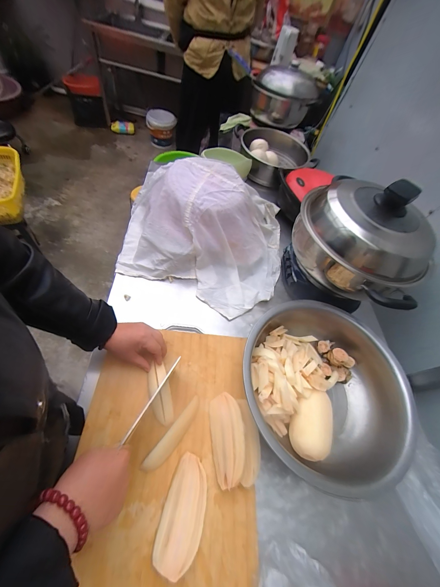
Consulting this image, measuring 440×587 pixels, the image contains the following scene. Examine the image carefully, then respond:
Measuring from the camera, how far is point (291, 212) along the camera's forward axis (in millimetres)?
915

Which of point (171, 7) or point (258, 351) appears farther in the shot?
point (171, 7)

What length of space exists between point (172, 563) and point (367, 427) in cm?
43.1

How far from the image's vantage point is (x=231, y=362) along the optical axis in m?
0.54

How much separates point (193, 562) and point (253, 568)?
99 millimetres

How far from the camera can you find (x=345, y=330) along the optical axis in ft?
1.99

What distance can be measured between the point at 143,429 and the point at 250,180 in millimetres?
1007

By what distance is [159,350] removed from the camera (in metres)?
0.47

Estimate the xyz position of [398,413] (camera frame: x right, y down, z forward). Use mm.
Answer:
(362, 243, 464)

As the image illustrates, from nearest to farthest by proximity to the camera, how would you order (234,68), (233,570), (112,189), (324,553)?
(233,570)
(324,553)
(234,68)
(112,189)

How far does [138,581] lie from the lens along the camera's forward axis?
342 mm

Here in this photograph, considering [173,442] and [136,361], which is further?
[136,361]

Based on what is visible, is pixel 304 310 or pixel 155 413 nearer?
pixel 155 413

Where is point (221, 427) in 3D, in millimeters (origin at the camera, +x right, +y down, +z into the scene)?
(2, 257, 440)

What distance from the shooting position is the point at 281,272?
752 mm

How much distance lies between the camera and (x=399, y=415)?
1.512 ft

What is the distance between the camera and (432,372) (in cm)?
57.0

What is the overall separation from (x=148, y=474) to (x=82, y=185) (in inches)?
85.26

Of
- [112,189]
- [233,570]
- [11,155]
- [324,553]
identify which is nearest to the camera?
[233,570]

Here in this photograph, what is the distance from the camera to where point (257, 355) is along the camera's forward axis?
1.712ft

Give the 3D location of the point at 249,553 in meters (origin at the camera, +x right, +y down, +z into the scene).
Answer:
(0.048, 0.429, 0.378)

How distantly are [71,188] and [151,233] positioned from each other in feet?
5.72

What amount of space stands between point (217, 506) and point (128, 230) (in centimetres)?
74.4
